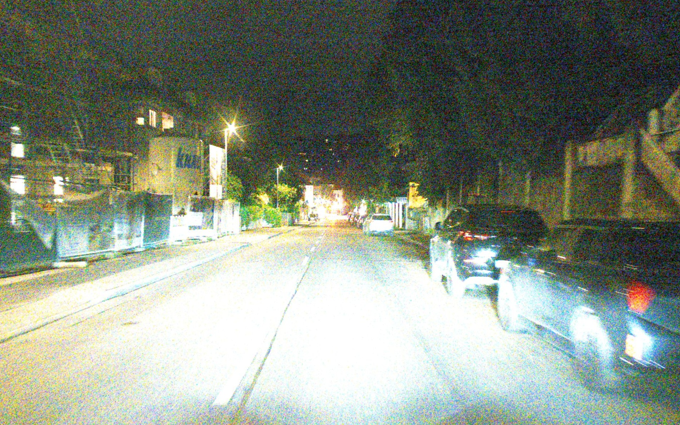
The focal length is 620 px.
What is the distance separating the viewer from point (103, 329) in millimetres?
8179

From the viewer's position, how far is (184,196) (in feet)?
97.0

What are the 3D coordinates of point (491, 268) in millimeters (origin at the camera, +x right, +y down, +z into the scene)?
(2491, 880, 10116)

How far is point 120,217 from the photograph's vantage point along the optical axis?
1863cm

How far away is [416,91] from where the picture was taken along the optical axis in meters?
25.2

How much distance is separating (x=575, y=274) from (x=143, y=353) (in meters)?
4.52

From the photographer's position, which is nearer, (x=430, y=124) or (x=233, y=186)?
(x=430, y=124)

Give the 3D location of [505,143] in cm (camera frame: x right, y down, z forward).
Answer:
(526, -211, 1951)

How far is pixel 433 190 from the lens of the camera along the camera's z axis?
118 ft

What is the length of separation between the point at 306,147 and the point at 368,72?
29.6 meters

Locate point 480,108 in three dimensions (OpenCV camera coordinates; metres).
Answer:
(4.28, -3.04, 18.74)

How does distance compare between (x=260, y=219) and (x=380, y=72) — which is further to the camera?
(x=260, y=219)

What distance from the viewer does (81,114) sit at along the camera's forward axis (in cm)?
2466

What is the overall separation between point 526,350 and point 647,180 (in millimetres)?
7947

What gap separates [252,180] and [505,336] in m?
50.6

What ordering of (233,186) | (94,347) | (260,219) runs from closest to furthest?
(94,347) < (233,186) < (260,219)

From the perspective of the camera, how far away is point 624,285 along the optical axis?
506 cm

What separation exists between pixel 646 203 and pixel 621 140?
2.15 m

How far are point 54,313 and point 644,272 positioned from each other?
8039 mm

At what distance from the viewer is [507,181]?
933 inches

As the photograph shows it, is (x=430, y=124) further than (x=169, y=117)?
No

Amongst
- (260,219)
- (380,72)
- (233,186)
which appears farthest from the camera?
(260,219)

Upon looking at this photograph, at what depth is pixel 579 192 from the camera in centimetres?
1662
